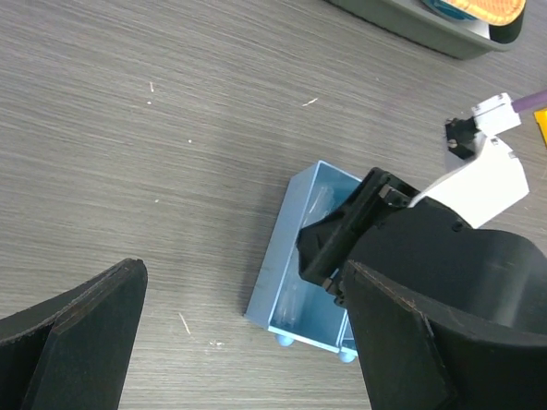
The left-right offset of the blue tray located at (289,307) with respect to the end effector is 4.4 cm right.
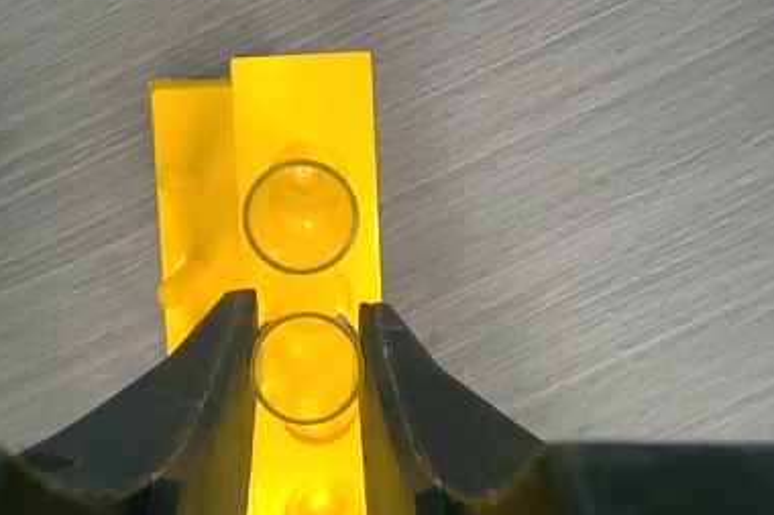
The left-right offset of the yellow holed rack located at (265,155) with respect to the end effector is 1.2 cm left.
